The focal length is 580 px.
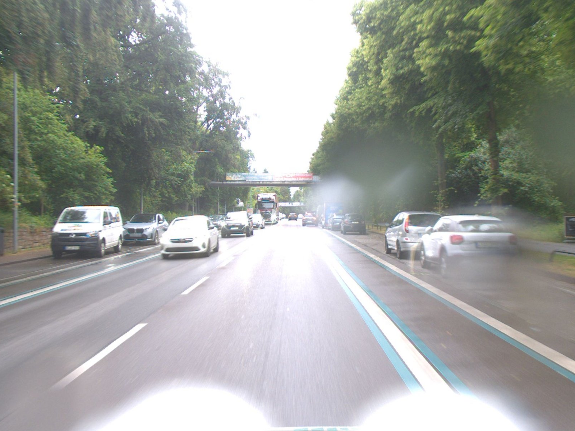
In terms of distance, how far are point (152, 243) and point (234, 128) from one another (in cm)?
3956

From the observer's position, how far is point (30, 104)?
29.8m

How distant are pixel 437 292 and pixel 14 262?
51.4 ft

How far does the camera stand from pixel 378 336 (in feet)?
24.0

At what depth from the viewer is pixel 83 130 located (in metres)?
35.7

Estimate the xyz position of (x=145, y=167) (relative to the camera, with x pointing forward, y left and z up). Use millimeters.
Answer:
(39140, 9456, 3030)

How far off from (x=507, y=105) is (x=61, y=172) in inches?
844

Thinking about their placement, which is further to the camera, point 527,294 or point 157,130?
point 157,130

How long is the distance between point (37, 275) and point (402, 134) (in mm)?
20132

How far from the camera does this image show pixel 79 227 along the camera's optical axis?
22.8m

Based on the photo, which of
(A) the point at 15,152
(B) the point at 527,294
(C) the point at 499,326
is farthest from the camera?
(A) the point at 15,152

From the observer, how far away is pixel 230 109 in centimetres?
6896

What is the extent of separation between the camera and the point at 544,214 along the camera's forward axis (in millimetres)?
32166

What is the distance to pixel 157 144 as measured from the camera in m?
39.9

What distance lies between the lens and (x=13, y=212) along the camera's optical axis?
2790 cm

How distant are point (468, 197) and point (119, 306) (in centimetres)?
3898

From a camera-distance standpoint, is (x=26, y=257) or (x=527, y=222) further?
(x=527, y=222)

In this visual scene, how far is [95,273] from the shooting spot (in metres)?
17.0

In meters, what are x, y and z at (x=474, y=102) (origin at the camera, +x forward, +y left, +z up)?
(19.81, -6.46, 3.71)

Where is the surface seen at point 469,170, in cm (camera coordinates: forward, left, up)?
(3732, -1180, 277)

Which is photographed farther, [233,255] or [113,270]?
[233,255]

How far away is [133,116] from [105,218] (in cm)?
1546

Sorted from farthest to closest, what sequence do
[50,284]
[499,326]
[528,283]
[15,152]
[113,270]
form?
[15,152] → [113,270] → [50,284] → [528,283] → [499,326]
